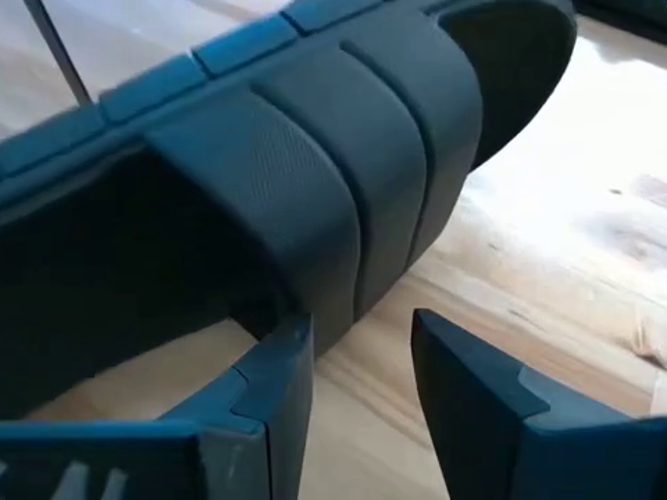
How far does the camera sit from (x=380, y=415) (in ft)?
0.56

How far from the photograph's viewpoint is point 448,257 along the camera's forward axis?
20.6 cm

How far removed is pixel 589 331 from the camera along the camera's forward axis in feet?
0.64

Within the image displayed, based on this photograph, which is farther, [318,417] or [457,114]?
[318,417]

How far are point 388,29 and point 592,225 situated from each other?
0.17 meters

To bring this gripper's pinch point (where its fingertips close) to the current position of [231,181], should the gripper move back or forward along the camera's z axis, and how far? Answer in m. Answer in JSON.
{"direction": "back", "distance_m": 0.020}

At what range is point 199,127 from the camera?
93 mm

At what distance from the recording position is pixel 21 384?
0.461ft

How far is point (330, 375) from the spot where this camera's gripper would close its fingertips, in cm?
7.3

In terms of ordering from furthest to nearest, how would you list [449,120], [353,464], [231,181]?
[353,464]
[449,120]
[231,181]

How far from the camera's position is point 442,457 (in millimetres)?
87

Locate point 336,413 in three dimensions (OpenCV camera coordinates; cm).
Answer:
(0.1, 6.1, 16.8)

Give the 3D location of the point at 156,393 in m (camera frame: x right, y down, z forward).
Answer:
(-0.066, 0.054, 0.166)

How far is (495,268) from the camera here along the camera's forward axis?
0.21m

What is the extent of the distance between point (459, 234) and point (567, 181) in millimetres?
72

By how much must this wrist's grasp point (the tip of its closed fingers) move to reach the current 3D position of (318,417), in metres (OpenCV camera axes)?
(-0.014, 0.044, 0.057)

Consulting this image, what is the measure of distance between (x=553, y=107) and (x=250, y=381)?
0.859 feet

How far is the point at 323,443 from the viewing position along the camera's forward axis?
162 millimetres

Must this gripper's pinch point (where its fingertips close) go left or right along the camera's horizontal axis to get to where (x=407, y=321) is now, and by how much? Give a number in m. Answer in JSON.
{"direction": "right", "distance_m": 0.023}

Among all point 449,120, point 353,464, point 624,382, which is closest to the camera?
point 449,120

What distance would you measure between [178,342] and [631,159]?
25.1 centimetres

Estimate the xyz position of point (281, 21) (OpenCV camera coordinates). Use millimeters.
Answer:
(-12, -54, 105)

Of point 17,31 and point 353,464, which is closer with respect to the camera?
point 353,464

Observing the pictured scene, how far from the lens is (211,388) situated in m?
0.07

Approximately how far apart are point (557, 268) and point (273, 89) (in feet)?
0.55

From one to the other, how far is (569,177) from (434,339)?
0.19 meters
